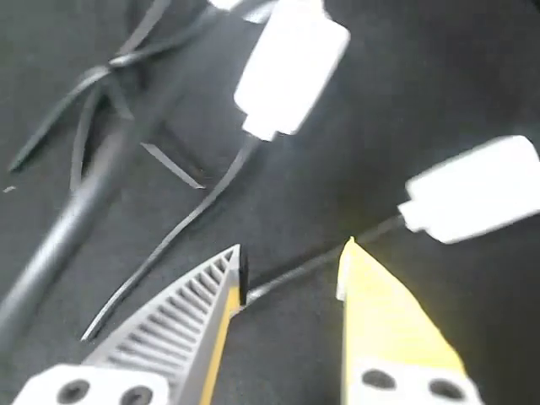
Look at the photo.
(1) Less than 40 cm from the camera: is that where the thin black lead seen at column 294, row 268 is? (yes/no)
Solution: yes
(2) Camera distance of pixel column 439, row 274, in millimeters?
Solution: Close to 183 mm.
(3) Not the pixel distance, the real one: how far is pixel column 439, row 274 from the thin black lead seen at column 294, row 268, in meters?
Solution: Somewhere around 0.068 m.
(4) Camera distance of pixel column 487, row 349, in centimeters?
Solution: Pixel column 487, row 349 sits about 18.3 cm away.
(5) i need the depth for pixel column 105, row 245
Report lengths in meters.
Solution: That's 0.190 m.
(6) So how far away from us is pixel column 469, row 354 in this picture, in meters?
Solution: I'd say 0.184 m.
